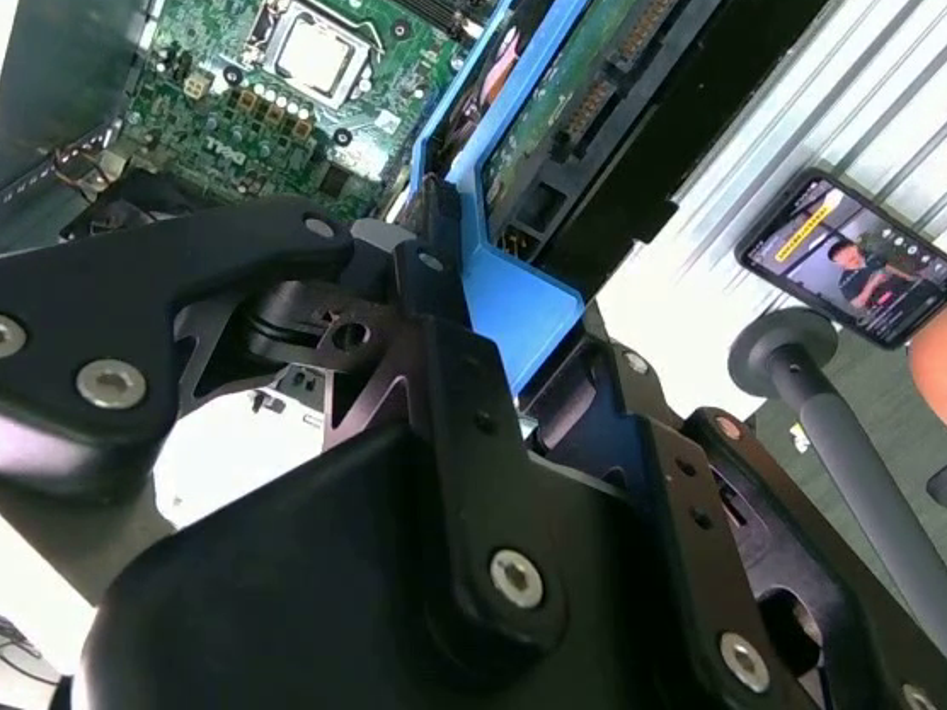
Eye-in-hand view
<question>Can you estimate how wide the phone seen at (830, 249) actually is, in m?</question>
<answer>About 0.080 meters</answer>
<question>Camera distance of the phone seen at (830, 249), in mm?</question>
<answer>About 463 millimeters</answer>
